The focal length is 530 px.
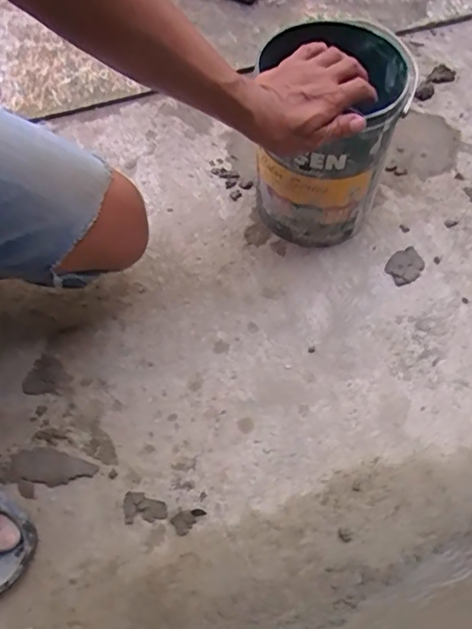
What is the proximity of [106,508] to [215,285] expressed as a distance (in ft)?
1.001

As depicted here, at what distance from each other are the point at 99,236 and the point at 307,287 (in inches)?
10.79

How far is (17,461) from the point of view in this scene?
0.587m

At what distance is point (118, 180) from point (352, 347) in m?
0.338

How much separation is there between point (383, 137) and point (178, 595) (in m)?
0.537

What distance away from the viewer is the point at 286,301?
689mm

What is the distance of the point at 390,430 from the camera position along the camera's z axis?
0.596 meters

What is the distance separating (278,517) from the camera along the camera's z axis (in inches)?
21.82

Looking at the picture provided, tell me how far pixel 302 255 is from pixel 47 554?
1.559 feet

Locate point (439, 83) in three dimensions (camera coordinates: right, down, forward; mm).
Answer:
(341, -386, 881)

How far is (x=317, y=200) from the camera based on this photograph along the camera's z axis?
0.654m

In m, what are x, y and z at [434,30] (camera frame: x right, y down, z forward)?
(0.354, -0.506, 0.945)

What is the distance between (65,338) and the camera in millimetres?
664

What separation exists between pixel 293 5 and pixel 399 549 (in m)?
0.920

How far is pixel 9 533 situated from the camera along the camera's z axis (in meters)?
0.526

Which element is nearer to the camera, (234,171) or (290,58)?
(290,58)

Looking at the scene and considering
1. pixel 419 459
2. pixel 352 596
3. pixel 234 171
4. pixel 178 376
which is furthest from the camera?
pixel 234 171

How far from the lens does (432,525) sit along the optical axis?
1.771 ft

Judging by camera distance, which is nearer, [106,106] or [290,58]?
[290,58]

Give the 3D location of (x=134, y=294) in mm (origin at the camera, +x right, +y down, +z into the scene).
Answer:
(-131, -25, 697)

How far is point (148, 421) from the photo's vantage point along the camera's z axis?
0.612 metres

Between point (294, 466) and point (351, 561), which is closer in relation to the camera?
point (351, 561)

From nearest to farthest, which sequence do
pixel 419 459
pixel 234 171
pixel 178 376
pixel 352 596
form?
pixel 352 596
pixel 419 459
pixel 178 376
pixel 234 171
